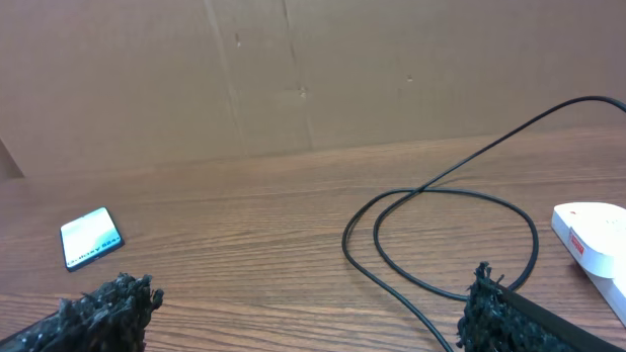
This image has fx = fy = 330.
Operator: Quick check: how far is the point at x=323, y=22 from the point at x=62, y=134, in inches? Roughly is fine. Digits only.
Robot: 27
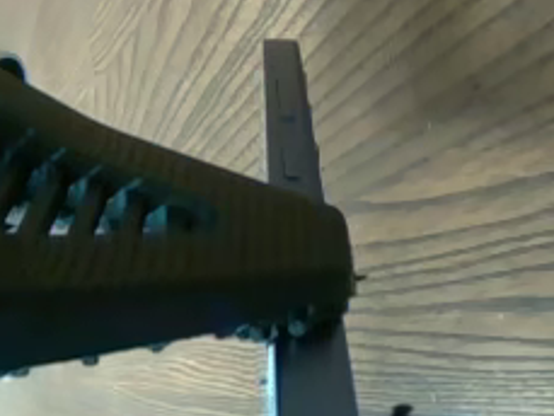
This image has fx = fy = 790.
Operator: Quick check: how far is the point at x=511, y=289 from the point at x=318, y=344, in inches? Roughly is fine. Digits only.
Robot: 5
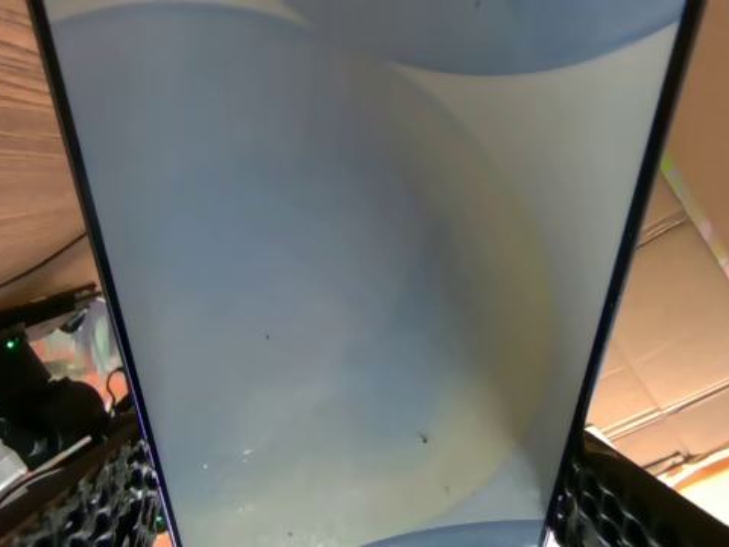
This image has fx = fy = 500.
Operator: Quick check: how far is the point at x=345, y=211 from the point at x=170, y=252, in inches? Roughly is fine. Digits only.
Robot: 1
